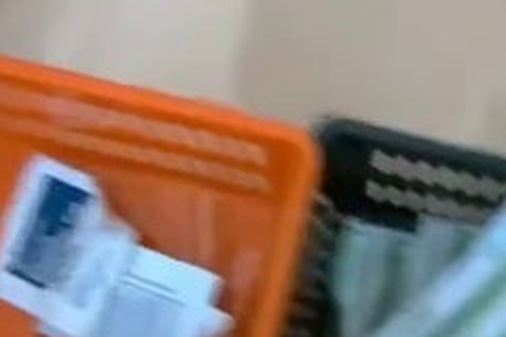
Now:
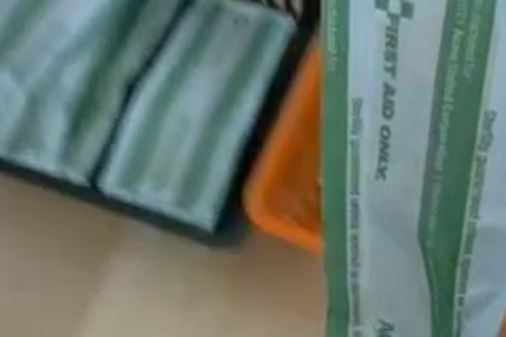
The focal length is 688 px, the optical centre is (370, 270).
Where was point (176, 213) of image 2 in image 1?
out of view
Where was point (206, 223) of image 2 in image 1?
out of view
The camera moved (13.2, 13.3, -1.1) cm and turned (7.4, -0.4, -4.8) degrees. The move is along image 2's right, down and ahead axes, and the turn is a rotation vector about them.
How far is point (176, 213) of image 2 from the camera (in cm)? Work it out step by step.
Same point in image 1: out of view, so can't triangulate
Depth by eye ≈ 21.9 cm
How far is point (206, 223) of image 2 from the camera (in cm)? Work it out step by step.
Same point in image 1: out of view, so can't triangulate
Depth by eye ≈ 21.9 cm
